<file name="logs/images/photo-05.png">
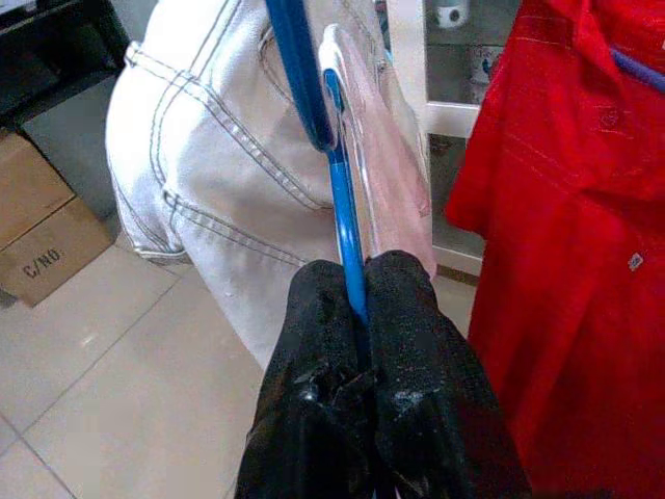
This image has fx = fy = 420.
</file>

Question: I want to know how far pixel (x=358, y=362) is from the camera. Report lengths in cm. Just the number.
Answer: 7.1

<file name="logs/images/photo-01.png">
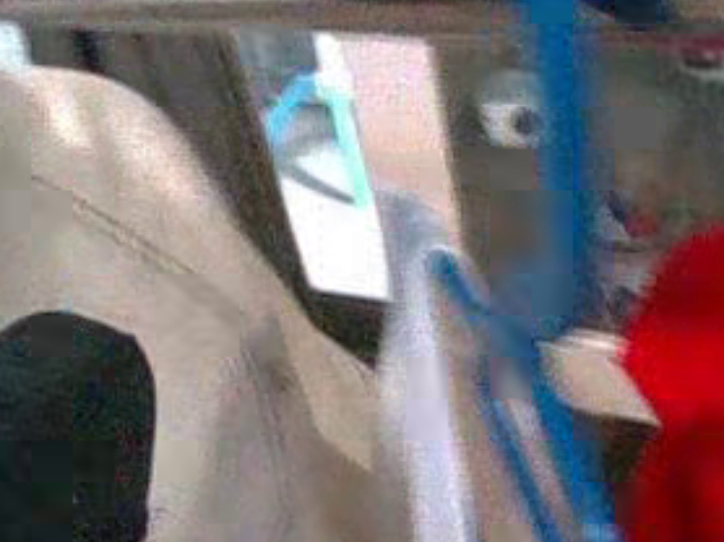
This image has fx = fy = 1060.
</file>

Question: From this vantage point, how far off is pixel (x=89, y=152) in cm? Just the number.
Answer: 32.4

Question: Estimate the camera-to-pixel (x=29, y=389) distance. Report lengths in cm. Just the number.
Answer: 8.5

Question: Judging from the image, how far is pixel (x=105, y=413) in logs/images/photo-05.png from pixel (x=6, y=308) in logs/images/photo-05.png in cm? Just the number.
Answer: 64.2

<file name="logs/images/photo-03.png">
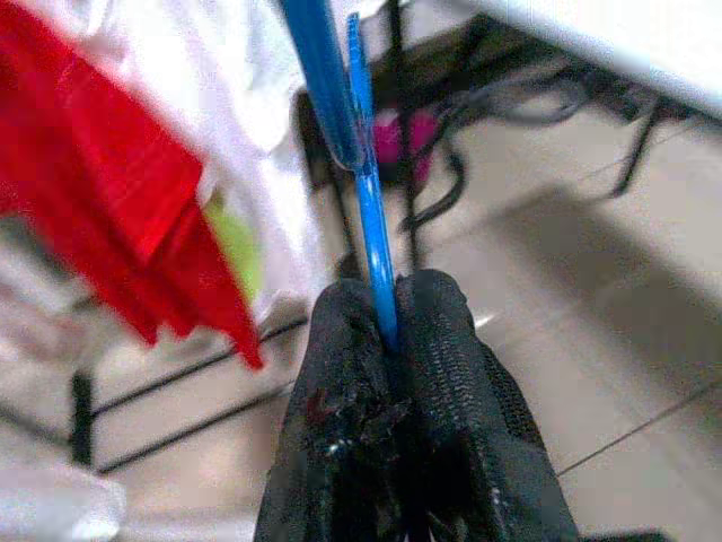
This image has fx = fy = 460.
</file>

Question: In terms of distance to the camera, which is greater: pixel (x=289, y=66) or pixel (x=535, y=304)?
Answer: pixel (x=535, y=304)

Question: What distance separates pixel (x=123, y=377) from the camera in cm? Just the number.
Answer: 94.7

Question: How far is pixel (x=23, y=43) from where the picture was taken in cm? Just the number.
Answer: 33.7

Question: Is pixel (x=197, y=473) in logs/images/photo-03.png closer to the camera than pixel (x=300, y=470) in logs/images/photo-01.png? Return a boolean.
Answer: false

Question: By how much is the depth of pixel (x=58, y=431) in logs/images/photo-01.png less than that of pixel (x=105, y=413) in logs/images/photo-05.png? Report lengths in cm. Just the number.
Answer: 88.9

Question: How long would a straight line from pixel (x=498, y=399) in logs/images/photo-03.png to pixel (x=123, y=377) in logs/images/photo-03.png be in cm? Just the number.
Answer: 104.8

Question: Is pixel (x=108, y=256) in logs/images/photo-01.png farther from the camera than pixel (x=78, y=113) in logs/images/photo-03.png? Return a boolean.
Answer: false

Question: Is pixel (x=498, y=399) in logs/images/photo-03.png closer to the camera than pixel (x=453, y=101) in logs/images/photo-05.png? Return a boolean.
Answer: true

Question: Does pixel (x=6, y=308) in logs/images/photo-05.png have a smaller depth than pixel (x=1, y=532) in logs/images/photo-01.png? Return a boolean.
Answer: false

